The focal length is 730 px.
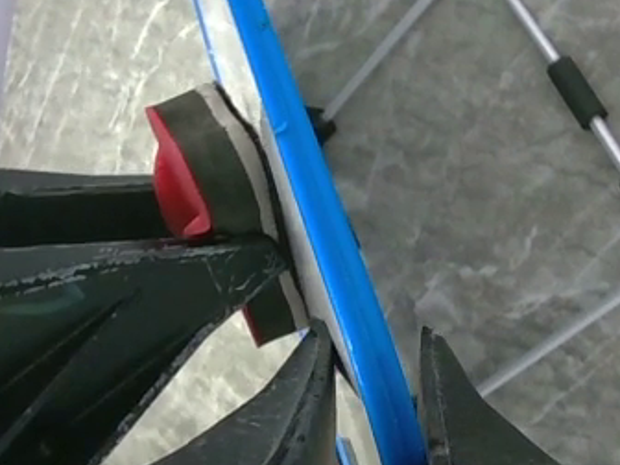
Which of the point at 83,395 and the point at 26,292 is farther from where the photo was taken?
the point at 83,395

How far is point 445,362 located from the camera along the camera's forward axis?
0.117 meters

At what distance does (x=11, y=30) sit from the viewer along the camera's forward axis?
2.248 feet

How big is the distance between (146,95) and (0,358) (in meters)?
0.348

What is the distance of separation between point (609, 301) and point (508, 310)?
1.71 inches

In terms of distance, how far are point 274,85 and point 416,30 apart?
8.54 inches

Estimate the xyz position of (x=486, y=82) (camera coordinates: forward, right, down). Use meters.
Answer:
(0.284, 0.070, -0.060)

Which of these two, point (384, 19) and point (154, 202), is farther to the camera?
point (384, 19)

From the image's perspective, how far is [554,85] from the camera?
0.259 m

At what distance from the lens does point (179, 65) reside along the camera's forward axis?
460 millimetres

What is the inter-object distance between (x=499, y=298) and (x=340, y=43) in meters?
0.148

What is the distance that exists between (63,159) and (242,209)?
45.9 centimetres

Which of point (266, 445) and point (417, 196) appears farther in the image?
point (417, 196)

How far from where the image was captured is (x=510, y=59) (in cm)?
27.6

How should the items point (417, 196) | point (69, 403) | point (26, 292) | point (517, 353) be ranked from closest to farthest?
point (26, 292), point (69, 403), point (517, 353), point (417, 196)

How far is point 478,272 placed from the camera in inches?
11.27

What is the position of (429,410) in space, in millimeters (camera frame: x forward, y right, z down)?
(104, 17, 26)

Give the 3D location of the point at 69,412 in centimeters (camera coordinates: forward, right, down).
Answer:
(18.2, -5.7, 4.4)

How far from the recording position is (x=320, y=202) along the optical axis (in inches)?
4.36

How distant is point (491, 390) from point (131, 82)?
33.7 centimetres

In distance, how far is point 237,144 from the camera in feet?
0.550

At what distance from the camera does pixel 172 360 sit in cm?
18.6

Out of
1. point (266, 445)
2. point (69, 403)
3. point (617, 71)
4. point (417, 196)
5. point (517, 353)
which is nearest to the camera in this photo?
point (266, 445)
